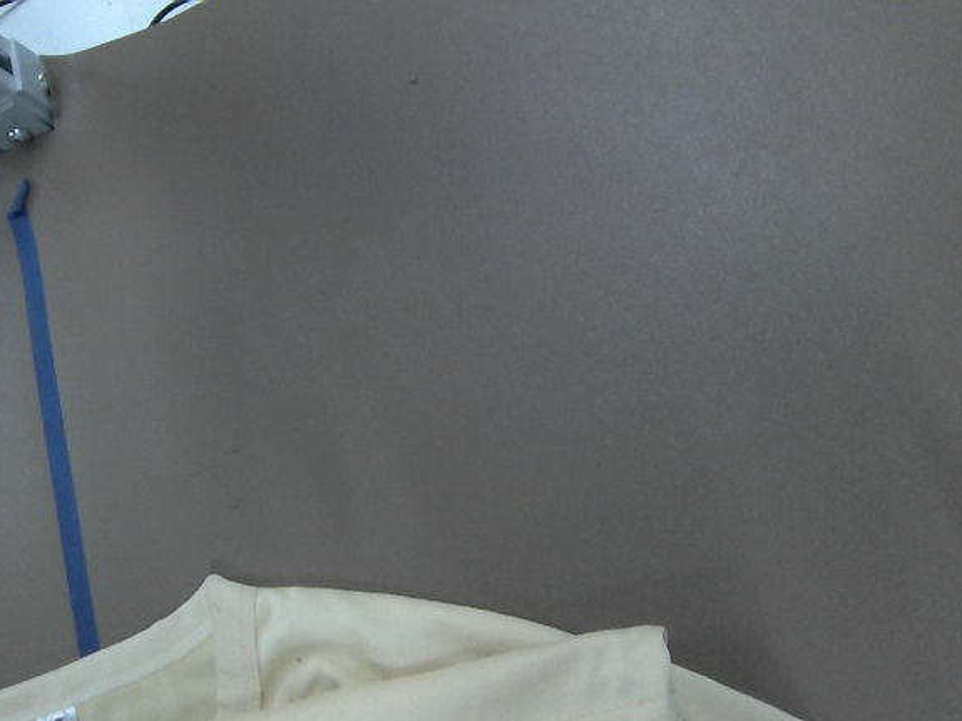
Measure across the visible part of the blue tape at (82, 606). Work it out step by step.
True span ≈ 20.2 cm
Edges: (17, 192), (88, 654)
Apparent span = √((88 − 17)² + (654 − 192)²) = 467 px
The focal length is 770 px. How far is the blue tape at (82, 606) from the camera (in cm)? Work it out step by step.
Distance from the camera = focal length × true span / apparent span = 770 × 20.2 / 467 = 33.3 cm
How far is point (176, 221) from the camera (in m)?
0.319
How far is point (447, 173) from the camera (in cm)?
28.7
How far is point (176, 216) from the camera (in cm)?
31.9
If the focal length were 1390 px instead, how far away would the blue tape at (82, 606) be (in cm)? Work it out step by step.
Distance from the camera = focal length × true span / apparent span = 1390 × 20.2 / 467 = 60.1 cm
